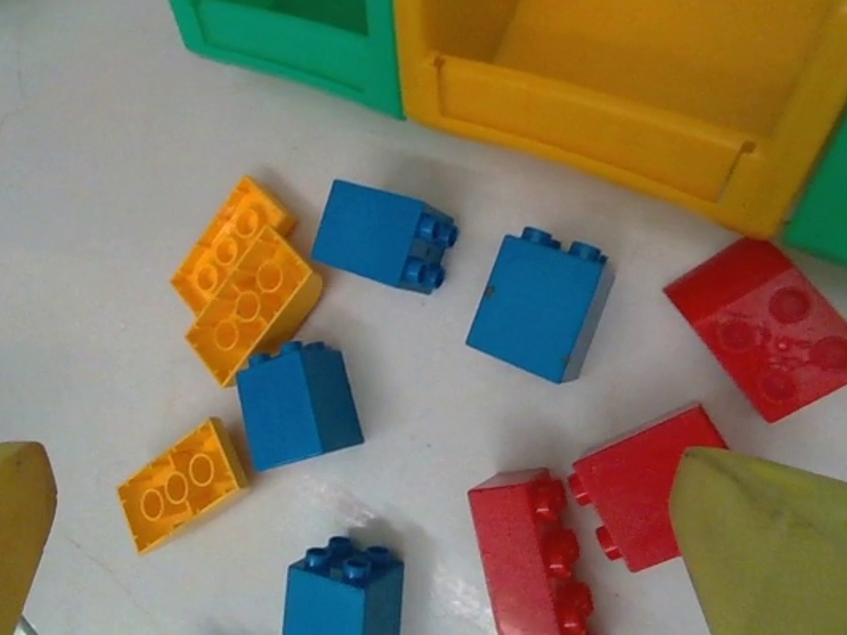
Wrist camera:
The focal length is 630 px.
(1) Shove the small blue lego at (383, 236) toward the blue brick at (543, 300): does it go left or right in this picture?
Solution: right
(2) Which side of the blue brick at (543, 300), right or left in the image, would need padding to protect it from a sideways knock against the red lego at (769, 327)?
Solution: right
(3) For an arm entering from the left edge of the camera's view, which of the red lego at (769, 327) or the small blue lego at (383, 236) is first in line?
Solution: the small blue lego
